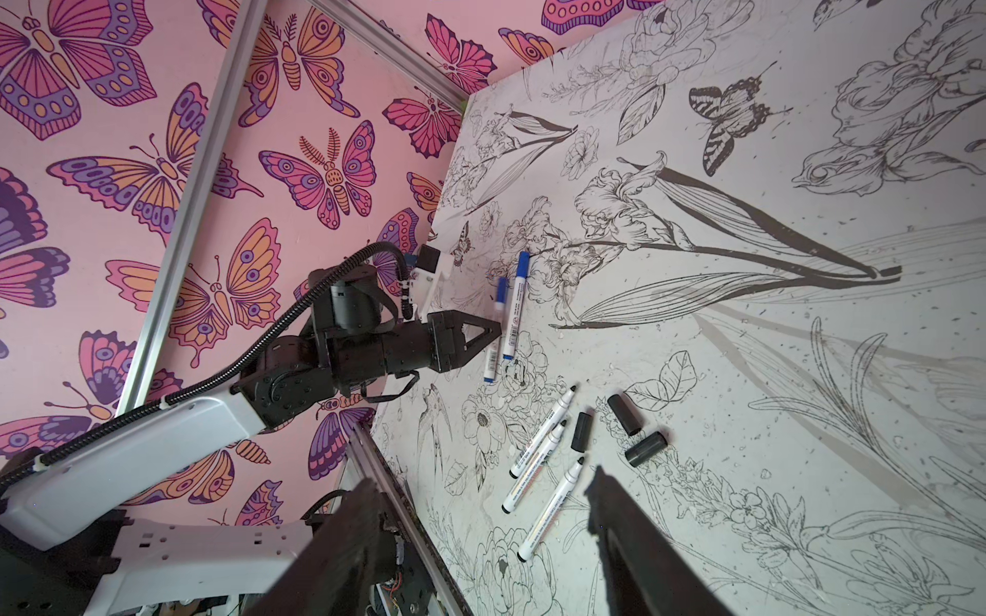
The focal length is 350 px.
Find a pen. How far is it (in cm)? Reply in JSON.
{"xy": [566, 486], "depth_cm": 33.9}
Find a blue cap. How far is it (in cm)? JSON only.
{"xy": [525, 255], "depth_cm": 46.8}
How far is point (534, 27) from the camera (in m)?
0.529
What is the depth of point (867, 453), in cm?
20.6
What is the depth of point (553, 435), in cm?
36.6
